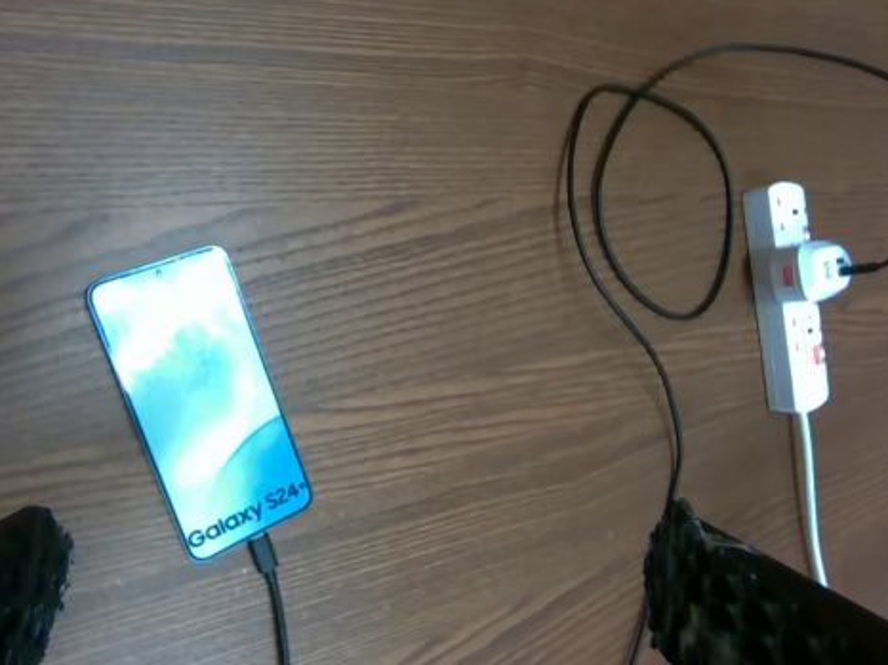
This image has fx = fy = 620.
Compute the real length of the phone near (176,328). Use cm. Estimated 15.7 cm.
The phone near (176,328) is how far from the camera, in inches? Roughly 12.8 in from the viewpoint.
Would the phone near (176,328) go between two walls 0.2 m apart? Yes.
